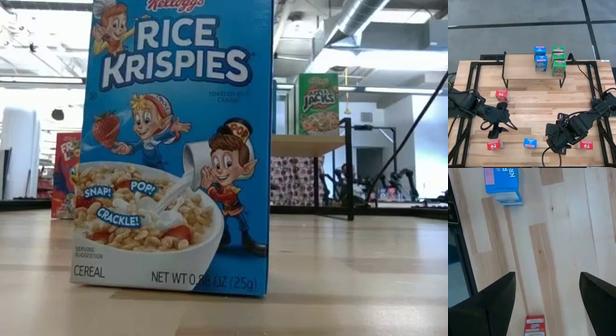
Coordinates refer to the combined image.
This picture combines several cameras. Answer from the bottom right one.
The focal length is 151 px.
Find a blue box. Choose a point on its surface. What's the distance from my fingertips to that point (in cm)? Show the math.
Where the fingertips would meet: pixel (549, 278), depth ≈ 10.9 cm
Blue box: pixel (502, 185), depth ≈ 19.7 cm
Forward = object depth - fingertip depth = 19.7 - 10.9 = 8.8 cm
Right of the fingertips ≈ -5.2 cm
Down from the fingertips ≈ -10.8 cm
Distance = √(forward² + right² + down²) = √(8.8² + (-5.2)² + (-10.8)²) = 14.9 cm
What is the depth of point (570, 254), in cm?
32.9
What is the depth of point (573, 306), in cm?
34.5
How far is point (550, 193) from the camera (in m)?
0.313
